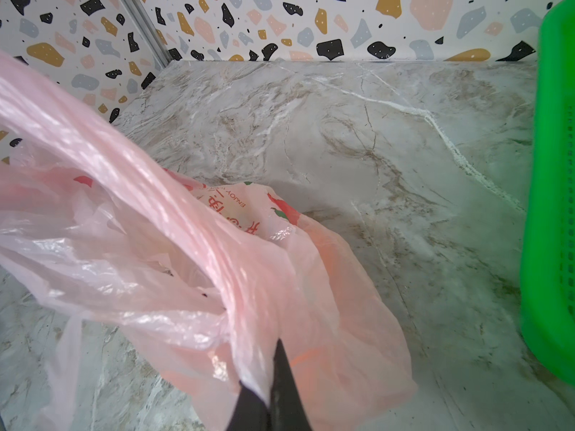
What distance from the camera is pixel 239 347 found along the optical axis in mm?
75

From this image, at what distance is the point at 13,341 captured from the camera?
0.33 meters

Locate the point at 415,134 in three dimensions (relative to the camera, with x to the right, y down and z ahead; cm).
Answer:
(17.4, -10.4, 34.6)

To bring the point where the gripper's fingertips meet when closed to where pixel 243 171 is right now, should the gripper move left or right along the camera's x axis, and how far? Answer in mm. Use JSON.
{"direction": "left", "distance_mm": 65}

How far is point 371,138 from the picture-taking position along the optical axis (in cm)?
36.0

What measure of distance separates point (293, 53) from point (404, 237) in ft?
1.51

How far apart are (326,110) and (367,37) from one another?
0.17m

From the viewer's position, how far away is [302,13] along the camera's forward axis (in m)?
0.47

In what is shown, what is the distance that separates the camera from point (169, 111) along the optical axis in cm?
53.8

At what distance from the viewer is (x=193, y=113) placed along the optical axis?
20.09 inches

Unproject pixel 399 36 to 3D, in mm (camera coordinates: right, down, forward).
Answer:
(192, -289, 434)

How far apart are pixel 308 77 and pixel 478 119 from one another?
0.28 meters

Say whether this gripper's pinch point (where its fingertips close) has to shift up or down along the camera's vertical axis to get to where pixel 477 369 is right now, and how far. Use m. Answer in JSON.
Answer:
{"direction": "down", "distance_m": 0.067}

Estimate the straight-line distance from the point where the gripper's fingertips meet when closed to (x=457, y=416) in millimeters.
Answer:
198

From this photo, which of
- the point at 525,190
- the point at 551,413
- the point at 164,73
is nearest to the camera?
the point at 551,413

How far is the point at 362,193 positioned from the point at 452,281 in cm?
12.8

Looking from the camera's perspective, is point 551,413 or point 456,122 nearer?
point 551,413

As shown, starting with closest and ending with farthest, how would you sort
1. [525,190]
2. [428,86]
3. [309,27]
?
[525,190] → [428,86] → [309,27]

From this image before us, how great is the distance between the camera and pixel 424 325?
0.765ft

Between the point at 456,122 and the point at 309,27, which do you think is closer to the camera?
the point at 456,122

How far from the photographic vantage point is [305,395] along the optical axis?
11.4cm

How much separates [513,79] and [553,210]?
0.945 ft

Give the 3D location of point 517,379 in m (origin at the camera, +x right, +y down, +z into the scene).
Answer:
(0.177, 0.119, 0.203)

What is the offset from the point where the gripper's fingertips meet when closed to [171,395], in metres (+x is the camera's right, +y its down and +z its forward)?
(-0.116, 0.128, 0.152)

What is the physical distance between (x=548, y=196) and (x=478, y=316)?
0.364 ft

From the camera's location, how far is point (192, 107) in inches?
20.58

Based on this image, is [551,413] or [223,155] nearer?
[551,413]
